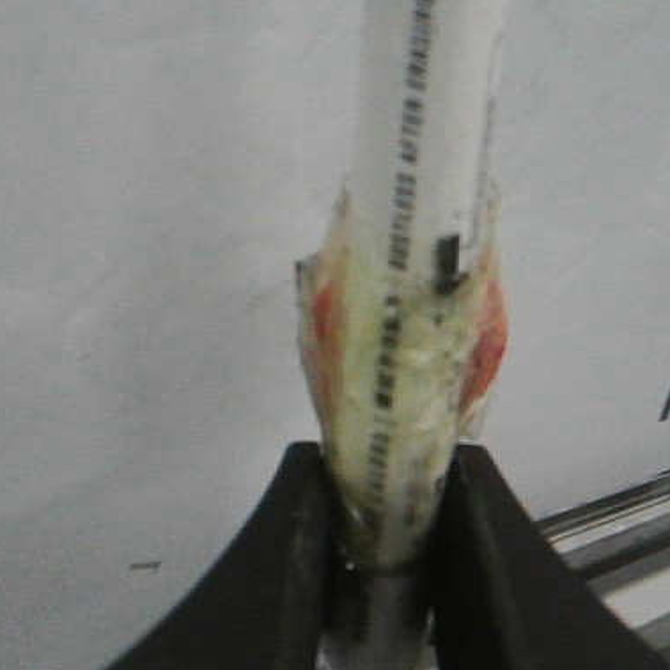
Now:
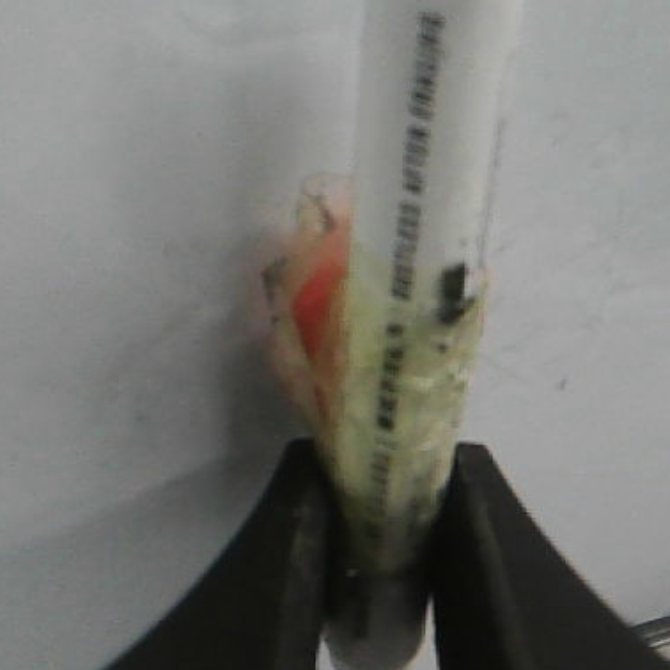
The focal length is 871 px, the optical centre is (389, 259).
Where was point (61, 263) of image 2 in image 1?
[19, 238]
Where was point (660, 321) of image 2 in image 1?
[527, 249]
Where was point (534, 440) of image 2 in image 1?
hidden
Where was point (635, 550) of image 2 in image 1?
[540, 450]
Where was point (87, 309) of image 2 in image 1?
[44, 274]
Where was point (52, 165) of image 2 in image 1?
[3, 160]
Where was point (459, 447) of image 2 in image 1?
on the gripper
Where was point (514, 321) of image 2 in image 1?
hidden
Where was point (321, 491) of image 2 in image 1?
on the gripper
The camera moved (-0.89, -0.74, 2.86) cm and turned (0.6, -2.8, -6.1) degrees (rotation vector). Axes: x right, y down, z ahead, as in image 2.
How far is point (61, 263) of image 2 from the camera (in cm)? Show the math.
Match in image 1: (19, 238)
Lens distortion: small
With the camera's turn undone = (19, 238) rotated by (-0.6, 2.8, 6.1) degrees = (72, 211)
Shift in y = 211 - 263 = -52 px
Pixels from centre = 211 - 259 = -48 px
Depth = (focal length * move down - pixels from centre * move ahead) / shift = (871 * (-0.74) - (-48) * 2.86) / (-52) = (-644.54 - (-137.28)) / (-52) = -507.26 / (-52) = 9.8 cm
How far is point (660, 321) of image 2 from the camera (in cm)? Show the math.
Match in image 1: (527, 249)
Lens distortion: small
With the camera's turn undone = (527, 249) rotated by (-0.6, 2.8, 6.1) degrees = (571, 275)
Shift in x = 571 - 660 = -89 px
Pixels from centre = 571 - 389 = 182 px
Depth = (focal length * move right - pixels from centre * move ahead) / shift = (871 * (-0.89) - 182 * 2.86) / (-89) = (-775.19 - 520.52) / (-89) = -1295.71 / (-89) = 14.6 cm
